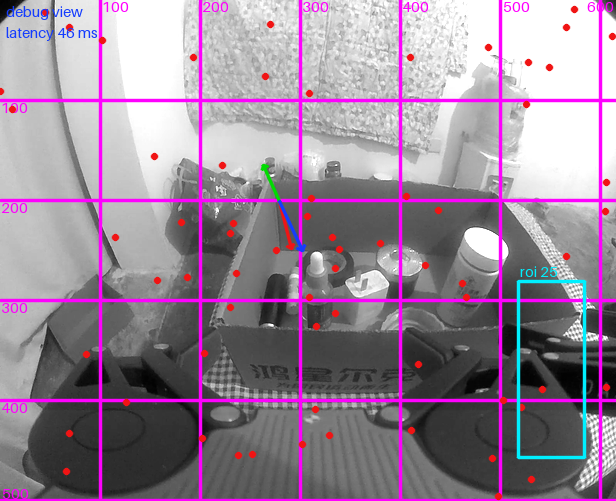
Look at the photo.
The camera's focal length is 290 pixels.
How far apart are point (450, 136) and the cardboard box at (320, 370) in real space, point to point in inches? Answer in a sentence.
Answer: The estimated distance from the cardboard box at (320, 370) to point (450, 136) is 60.3 inches.
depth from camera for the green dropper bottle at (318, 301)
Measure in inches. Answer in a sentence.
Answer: The green dropper bottle at (318, 301) sits 10.7 inches from the camera.
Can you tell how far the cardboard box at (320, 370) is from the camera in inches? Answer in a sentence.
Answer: Seen from the camera, the cardboard box at (320, 370) lies at a depth of 8.6 inches.
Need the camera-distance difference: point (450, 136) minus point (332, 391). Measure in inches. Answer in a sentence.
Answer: The depth gap between point (332, 391) and the farther point (450, 136) is 41.1 inches.
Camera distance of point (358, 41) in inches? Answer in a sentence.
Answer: The photo places point (358, 41) at a depth of 38.6 inches.
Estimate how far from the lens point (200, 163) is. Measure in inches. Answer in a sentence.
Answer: The distance from the camera to point (200, 163) is 54.1 inches.
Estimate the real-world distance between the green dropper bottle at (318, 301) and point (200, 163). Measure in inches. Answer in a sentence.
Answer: From the green dropper bottle at (318, 301) to point (200, 163) it is 54.2 inches.
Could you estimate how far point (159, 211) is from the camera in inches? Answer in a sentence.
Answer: In camera coordinates, point (159, 211) has a depth of 40.3 inches.
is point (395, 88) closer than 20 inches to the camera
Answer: nope
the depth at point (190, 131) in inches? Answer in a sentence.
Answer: The distance between the lens and point (190, 131) is 49.1 inches.
